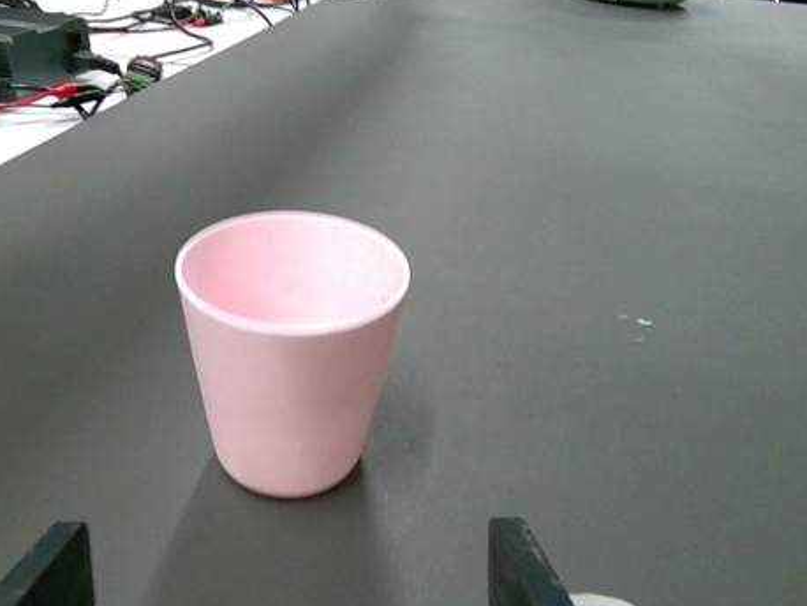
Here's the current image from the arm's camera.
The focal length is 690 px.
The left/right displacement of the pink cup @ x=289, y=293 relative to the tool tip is 0.8 cm left.
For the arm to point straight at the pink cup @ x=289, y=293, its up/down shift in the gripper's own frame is 5.9 cm up.
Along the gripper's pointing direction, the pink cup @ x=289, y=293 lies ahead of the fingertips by 10.4 cm.
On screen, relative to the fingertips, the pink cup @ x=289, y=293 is higher.
